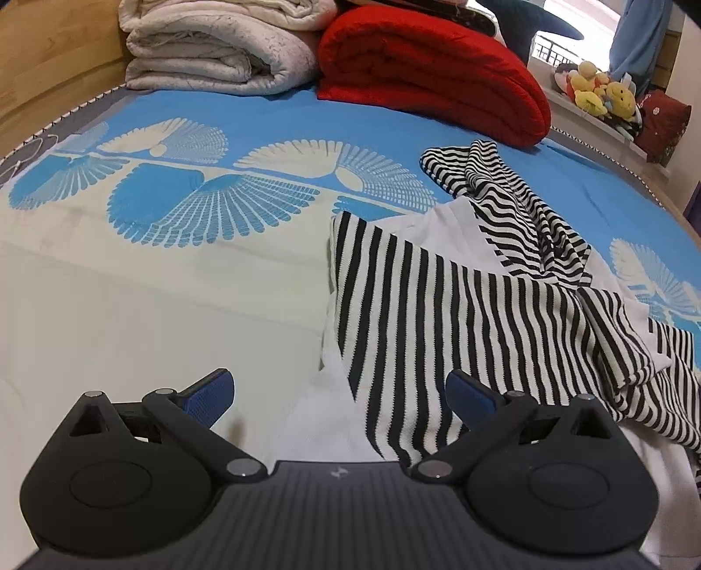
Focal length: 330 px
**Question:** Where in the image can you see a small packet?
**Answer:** not in frame

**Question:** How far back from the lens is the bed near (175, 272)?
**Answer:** 26.9 centimeters

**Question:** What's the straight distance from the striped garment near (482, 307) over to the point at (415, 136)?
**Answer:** 43.6 centimeters

